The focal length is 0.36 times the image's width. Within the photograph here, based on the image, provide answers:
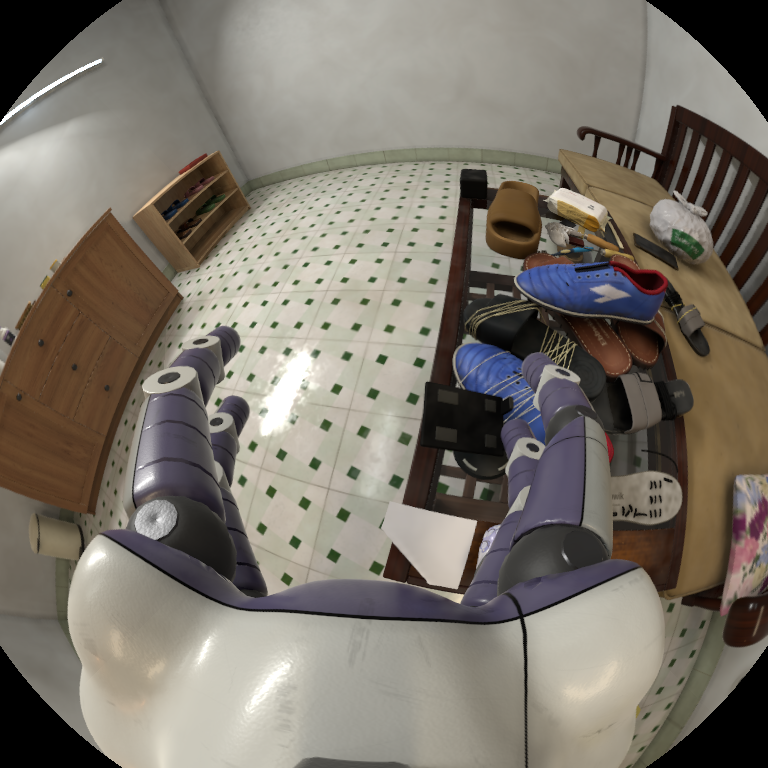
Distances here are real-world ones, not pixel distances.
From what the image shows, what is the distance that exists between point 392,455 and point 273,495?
394 mm

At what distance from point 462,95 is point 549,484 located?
224.2 centimetres

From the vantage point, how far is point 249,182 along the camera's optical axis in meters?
2.043

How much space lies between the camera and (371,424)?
2.699 feet

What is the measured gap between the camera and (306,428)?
2.812ft

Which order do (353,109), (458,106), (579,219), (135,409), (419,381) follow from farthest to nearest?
(353,109)
(458,106)
(135,409)
(419,381)
(579,219)

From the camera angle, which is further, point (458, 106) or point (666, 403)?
point (458, 106)

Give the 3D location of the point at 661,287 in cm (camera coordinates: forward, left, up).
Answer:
(23.3, -38.3, 13.3)

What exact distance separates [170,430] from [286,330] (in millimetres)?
1074

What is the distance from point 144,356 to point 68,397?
0.558 m

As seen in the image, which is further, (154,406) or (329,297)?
(329,297)

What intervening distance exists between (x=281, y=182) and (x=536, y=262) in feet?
8.569

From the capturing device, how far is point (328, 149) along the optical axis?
5.552 feet

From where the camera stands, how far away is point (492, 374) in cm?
31.7

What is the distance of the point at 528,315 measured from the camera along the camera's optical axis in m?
0.329

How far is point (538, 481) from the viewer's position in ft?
0.255

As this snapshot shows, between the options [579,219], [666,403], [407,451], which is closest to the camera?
[666,403]

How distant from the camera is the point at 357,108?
132.6 cm

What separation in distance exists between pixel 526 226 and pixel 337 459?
0.755 metres

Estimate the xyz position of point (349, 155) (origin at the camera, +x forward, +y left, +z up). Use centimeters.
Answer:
(172.2, 27.8, 184.4)

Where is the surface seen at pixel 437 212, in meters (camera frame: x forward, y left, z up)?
(1.265, -0.281, 0.902)

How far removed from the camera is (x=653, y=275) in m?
0.257

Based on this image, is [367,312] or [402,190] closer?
[367,312]
